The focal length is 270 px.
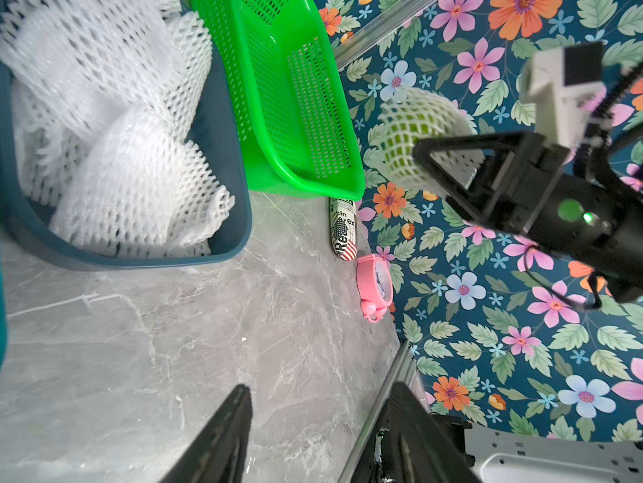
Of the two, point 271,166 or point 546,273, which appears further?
point 546,273

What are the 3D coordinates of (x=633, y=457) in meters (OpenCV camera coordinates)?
(0.343, 0.221, 0.288)

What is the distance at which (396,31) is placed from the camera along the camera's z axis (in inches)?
25.15

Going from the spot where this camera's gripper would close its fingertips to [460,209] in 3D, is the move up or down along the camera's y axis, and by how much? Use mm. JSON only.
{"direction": "up", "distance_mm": 77}

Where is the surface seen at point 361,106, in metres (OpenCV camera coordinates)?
(0.107, -0.336, 0.717)

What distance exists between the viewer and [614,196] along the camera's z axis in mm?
190

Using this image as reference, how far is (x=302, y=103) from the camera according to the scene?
1.746ft

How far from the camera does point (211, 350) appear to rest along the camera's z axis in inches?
10.71

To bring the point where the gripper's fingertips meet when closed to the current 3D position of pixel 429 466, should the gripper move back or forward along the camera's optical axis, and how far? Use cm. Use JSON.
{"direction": "back", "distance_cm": 3.6}

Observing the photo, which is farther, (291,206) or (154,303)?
(291,206)

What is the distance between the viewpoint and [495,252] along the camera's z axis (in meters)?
0.61

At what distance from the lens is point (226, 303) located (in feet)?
0.98

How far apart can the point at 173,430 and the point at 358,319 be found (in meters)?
0.38

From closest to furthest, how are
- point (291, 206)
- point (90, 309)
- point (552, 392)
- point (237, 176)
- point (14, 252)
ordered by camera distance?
point (14, 252) < point (90, 309) < point (237, 176) < point (291, 206) < point (552, 392)

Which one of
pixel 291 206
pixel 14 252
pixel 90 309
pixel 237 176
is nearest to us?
pixel 14 252

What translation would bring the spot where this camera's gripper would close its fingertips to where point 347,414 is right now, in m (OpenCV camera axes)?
(0.040, 0.215, 0.345)

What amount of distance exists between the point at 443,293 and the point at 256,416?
1.809 ft

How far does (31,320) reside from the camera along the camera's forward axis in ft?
0.57

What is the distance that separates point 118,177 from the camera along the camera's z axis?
0.617 feet

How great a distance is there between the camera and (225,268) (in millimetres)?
311

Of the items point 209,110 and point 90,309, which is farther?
point 209,110

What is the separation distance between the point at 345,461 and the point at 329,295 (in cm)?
23.7

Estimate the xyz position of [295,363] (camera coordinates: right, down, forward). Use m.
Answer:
(-0.036, 0.157, 0.369)

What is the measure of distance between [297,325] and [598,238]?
331 mm

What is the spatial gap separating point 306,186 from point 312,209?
0.19 m

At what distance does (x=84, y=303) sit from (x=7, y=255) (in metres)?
0.05

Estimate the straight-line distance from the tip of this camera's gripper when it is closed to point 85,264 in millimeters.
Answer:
161
